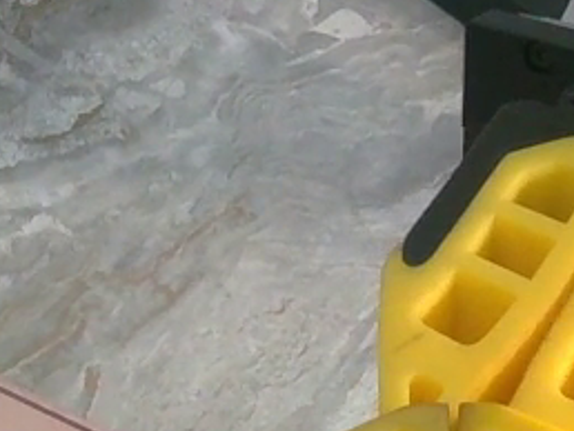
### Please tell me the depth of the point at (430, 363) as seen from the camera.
Approx. 10.6 centimetres

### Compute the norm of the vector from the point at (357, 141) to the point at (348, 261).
Approx. 6.7 centimetres

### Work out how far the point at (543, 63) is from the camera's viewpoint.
Approx. 15.7 centimetres

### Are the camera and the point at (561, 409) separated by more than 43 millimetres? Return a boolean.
True

